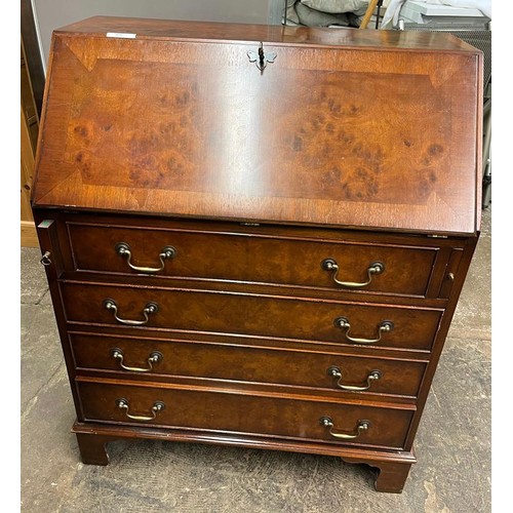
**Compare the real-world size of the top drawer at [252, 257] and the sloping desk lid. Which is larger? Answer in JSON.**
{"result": "sloping desk lid"}

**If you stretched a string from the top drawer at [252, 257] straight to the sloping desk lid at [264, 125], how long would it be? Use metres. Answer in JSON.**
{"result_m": 0.24}

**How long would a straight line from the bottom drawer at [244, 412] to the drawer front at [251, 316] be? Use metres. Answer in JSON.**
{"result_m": 0.25}

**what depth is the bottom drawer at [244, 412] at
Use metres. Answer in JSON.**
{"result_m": 1.56}

